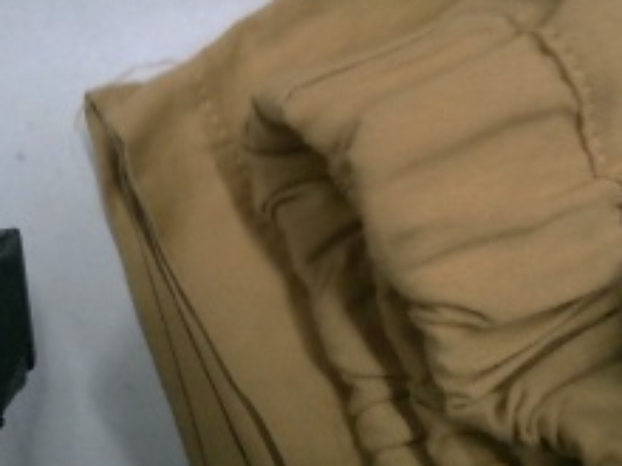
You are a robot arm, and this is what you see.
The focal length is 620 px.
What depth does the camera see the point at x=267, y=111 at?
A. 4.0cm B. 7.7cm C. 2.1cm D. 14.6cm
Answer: B.
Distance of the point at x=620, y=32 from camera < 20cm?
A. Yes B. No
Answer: A.
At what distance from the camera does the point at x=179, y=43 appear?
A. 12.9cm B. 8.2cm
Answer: A.
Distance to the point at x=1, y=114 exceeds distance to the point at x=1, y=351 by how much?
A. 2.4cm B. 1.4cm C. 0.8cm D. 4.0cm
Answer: D.
